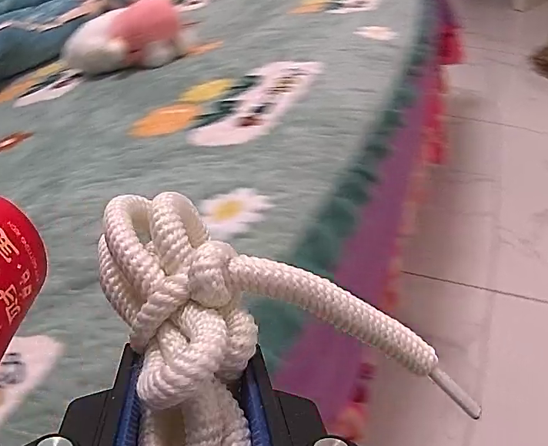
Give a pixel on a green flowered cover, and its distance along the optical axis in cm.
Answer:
[264, 120], 58.1 cm

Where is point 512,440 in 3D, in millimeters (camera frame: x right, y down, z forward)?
(450, 378, 720)

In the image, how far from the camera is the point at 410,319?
95.7 centimetres

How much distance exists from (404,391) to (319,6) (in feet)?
2.736

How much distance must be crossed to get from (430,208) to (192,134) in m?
0.823

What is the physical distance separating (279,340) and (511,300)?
826 millimetres

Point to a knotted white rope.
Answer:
(187, 328)

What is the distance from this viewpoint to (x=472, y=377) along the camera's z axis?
2.741 ft

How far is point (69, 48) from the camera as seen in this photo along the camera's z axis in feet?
2.821

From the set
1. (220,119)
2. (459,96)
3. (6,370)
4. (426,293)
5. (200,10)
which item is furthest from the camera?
(459,96)

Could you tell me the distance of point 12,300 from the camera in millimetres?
135

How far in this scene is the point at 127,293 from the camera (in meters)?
0.110

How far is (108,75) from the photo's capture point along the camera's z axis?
859 mm

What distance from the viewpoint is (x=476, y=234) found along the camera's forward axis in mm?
1125

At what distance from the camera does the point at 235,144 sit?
21.36 inches

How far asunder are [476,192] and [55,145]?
107.5cm

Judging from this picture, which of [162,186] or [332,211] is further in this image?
[162,186]

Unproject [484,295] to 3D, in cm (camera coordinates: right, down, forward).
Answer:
(47.5, 15.3, 98.1)

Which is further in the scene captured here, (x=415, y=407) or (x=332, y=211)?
(x=415, y=407)
